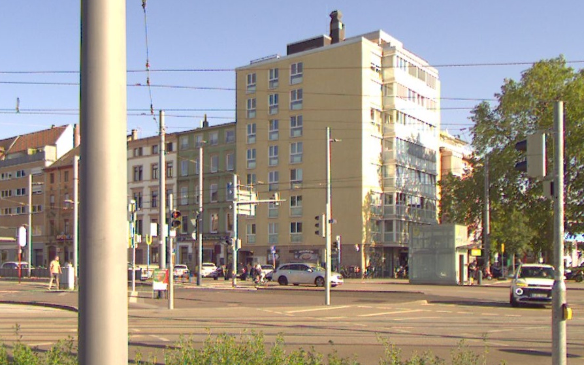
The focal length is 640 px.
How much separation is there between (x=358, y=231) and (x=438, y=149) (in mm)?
23361

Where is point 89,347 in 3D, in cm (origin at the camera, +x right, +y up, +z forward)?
(-336, -264, 1021)

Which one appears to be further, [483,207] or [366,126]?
[366,126]

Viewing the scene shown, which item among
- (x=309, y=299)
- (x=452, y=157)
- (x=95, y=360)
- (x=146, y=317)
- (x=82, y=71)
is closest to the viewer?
(x=82, y=71)

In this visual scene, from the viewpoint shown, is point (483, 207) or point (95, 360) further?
point (483, 207)

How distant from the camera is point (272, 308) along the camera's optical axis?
19090 mm

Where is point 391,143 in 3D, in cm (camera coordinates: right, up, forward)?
(987, 374, 6879)

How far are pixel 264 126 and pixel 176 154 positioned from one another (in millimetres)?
13342

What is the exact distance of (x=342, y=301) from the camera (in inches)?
901

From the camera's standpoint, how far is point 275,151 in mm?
70650

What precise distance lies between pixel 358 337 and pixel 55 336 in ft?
29.6

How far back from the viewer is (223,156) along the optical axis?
74.9 m

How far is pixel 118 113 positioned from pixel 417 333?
1074 cm

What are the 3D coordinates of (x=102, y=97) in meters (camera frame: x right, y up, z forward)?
(-1.04, 0.45, 3.48)

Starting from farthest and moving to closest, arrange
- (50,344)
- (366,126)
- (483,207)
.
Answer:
(366,126), (483,207), (50,344)

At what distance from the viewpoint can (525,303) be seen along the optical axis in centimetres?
2364

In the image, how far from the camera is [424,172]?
75.9m

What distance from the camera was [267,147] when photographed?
71.8m

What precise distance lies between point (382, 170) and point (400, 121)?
17.7 ft

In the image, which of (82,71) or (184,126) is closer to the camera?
(82,71)

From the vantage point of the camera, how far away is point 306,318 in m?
16.1

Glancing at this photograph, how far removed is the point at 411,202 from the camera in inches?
2849

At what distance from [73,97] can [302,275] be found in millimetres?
38137
